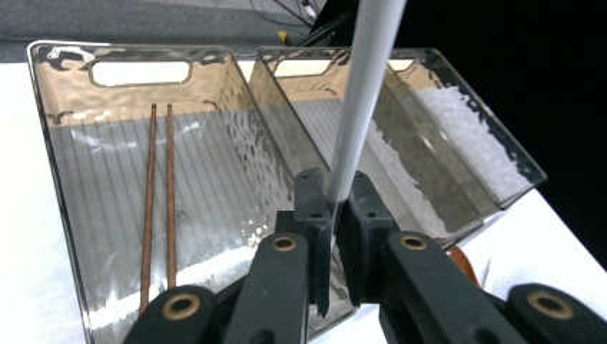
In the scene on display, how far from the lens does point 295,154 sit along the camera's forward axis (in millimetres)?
309

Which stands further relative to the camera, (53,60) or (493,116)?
(493,116)

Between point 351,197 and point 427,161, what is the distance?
0.977ft

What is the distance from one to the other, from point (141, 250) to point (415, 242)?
237 millimetres

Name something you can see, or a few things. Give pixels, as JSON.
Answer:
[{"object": "white chopstick", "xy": [362, 101]}]

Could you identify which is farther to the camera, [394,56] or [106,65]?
[394,56]

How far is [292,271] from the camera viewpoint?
2.45 inches

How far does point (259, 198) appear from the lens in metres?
0.30

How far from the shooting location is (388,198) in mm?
389

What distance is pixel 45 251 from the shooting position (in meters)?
0.22

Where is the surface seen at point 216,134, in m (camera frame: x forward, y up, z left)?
(0.334, 0.041, 0.093)

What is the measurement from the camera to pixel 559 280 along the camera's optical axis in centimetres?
44.9

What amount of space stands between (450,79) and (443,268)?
520 millimetres

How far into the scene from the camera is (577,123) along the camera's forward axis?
2.221 feet

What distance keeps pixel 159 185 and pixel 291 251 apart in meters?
0.24

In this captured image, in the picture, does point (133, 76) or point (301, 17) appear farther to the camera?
point (301, 17)

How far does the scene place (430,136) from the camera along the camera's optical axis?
1.284 feet

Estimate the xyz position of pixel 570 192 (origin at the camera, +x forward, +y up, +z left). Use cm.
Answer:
(72.5, -4.8, -62.9)
